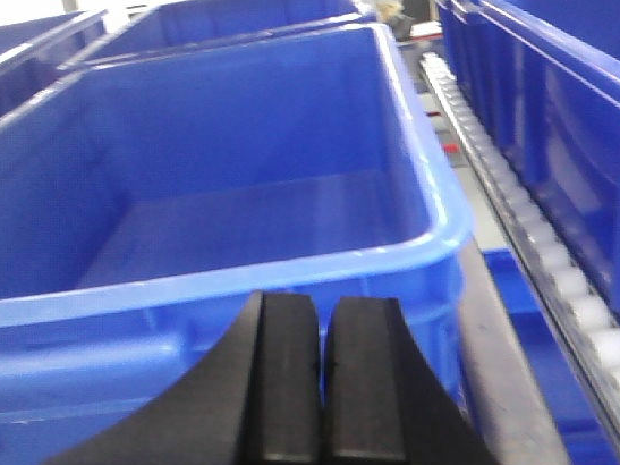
Input: What's the depth to the spot at pixel <295, 238>? A rough figure will do. Answer in a sentence.
Output: It's about 51 cm away.
Input: Tell me the distance from the camera to the spot at pixel <274, 380>. A rough figure will do. Answer in a sentence.
Output: I'd say 9 cm.
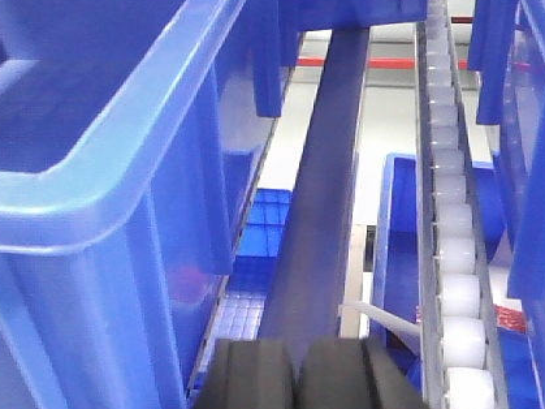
Input: What's the depth to the spot at pixel <295, 48>? A rough figure will do. Answer in a sentence.
Output: It's about 58 cm away.
Input: Tell me the distance from the camera to the spot at pixel <437, 373>. A rough figure will do. Answer in a sentence.
Output: I'd say 34 cm.
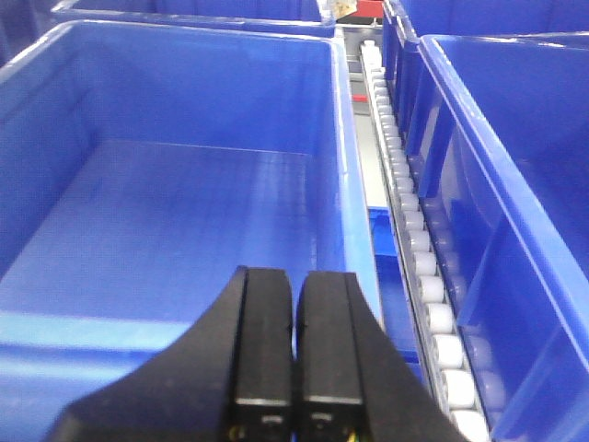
Input: What's the depth to the spot at pixel <343, 309>? A rough figure will do. Answer in a sentence.
Output: It's about 11 cm away.
Input: Tell me the distance from the camera to the spot at pixel <70, 133>. A rough figure will do. Answer in a sentence.
Output: I'd say 53 cm.
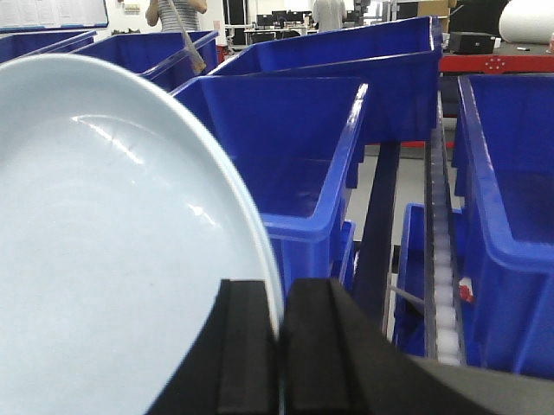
Input: What's the depth to the spot at pixel <104, 389>? A rough figure will do. Answer in a sentence.
Output: It's about 16 cm away.
Input: Tell me the distance from the camera to the spot at pixel <40, 347>. A rough figure will do. Answer in a sentence.
Output: I'd say 17 cm.
